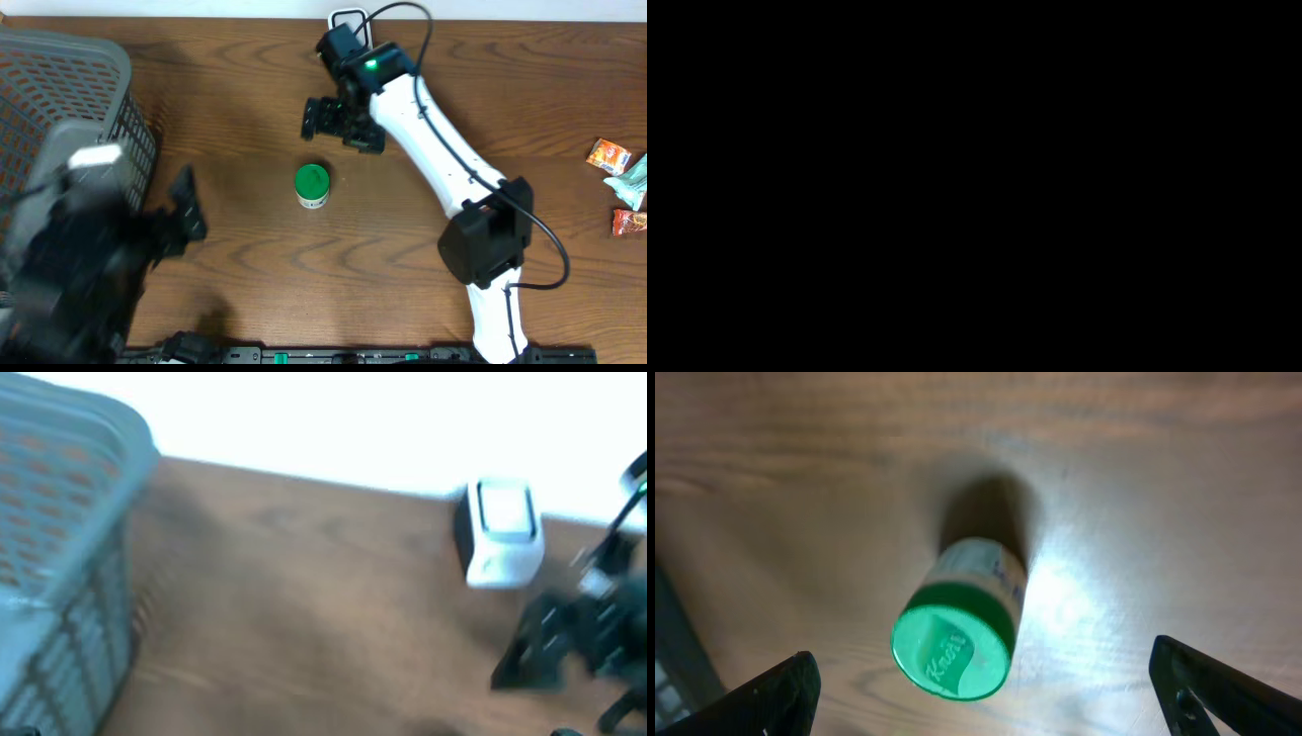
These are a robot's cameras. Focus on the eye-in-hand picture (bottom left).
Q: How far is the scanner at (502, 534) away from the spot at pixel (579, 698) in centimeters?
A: Looks like 20.4 centimeters.
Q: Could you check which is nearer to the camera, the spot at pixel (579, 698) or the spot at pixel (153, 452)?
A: The spot at pixel (153, 452) is closer to the camera.
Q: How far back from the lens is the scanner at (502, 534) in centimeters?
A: The camera is 64.1 centimeters from the scanner at (502, 534).
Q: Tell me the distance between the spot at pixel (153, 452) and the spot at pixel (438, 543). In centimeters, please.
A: Around 46.7 centimeters, point to point.
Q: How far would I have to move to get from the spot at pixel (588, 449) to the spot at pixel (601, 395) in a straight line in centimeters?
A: Roughly 7.9 centimeters in a straight line.
